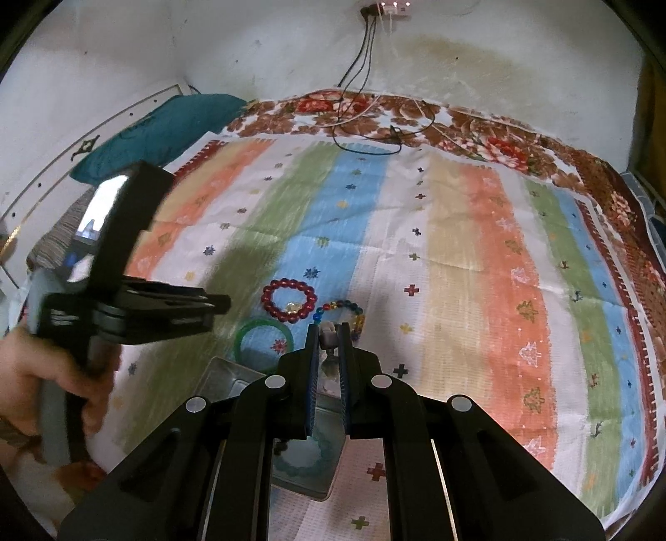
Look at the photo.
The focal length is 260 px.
The point at x=293, y=88 lies at roughly eighty-three centimetres from the camera.
Relative to the camera, the point at x=187, y=147 is deeper than the point at x=296, y=368 by fifty-nine centimetres.
Between the point at x=213, y=271 and the point at x=447, y=120, the one closer to the camera is the point at x=213, y=271.
